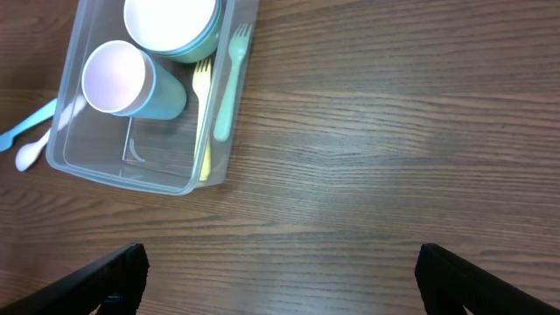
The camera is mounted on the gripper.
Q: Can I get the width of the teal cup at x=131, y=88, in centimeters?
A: About 6.8 centimeters
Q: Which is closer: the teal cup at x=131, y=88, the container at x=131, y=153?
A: The teal cup
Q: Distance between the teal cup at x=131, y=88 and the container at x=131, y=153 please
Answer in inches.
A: About 5.5 inches
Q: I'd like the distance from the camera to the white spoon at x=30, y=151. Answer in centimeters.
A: About 43.6 centimeters
